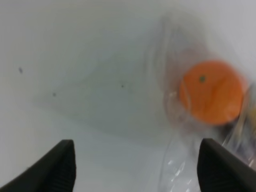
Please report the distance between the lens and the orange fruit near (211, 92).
The camera is 0.223 meters from the orange fruit near (211, 92).
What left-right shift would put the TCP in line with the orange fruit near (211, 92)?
Something like 0.072 meters to the right.
